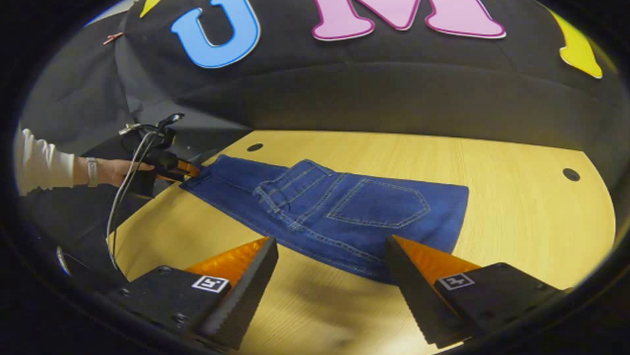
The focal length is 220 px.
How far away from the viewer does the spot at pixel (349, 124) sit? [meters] 0.538 m.
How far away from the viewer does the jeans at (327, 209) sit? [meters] 0.333 m.
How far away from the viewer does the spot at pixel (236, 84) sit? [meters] 0.523 m.
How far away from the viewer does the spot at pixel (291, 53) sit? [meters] 0.394 m.
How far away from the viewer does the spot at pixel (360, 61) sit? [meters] 0.361 m.
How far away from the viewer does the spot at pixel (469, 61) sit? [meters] 0.260 m.
